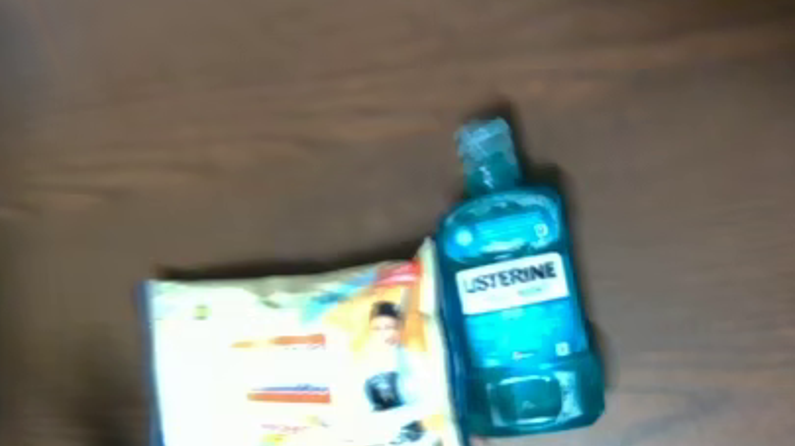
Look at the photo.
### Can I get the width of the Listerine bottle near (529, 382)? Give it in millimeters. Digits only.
71

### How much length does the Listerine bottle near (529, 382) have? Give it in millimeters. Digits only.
171

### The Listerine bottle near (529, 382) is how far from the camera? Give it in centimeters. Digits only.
34.0

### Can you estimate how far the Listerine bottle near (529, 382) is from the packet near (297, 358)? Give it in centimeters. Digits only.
13.2

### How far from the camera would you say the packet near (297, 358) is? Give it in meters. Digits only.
0.371

